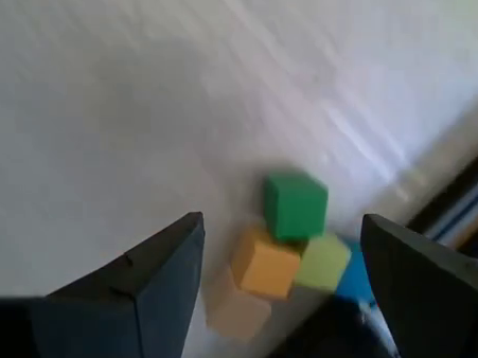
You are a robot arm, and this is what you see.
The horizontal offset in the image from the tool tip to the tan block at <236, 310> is 19 mm to the left.
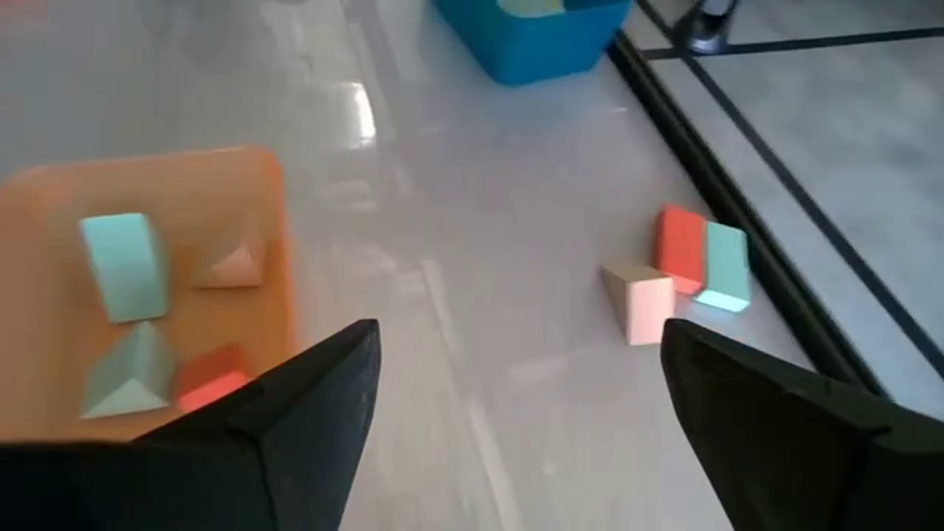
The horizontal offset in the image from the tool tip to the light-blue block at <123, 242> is 195 mm to the left.
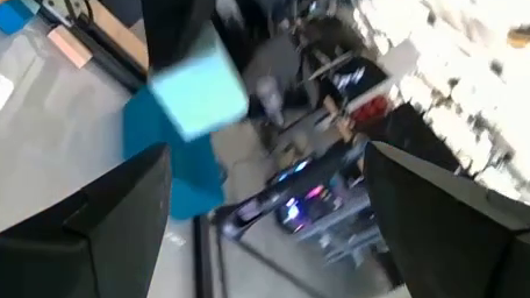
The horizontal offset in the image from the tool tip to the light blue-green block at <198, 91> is 22 mm to the left.
